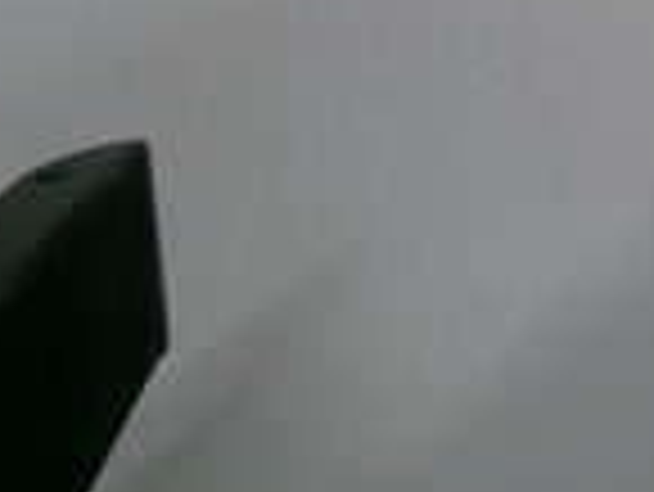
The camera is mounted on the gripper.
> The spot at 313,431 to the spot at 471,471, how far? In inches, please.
0.7 inches or so.
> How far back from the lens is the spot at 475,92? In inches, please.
About 5.5 inches.
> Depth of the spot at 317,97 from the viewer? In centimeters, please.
Close to 14.0 centimeters.
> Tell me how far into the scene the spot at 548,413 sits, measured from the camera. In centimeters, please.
I'd estimate 11.7 centimeters.
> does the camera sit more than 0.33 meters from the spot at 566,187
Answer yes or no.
No.
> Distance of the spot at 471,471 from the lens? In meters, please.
0.114 meters.
